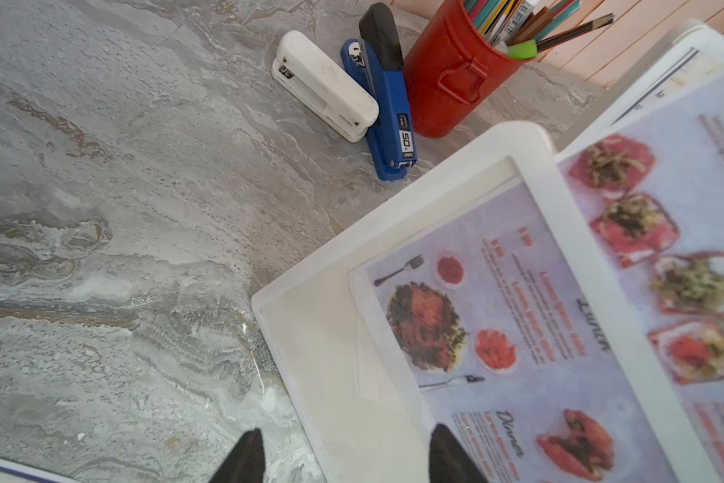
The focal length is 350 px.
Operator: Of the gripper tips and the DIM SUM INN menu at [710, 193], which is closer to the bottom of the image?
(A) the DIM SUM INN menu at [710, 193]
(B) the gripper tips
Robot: (B)
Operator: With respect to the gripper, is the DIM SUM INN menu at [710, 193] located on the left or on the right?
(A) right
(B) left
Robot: (A)
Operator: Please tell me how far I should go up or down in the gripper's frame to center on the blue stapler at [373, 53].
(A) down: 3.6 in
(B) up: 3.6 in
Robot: (B)
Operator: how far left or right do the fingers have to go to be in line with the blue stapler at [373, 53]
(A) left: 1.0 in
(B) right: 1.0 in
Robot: (B)
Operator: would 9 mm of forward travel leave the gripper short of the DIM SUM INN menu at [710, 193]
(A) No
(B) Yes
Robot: (B)
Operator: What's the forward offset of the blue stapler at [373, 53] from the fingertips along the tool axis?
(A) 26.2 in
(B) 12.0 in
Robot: (B)
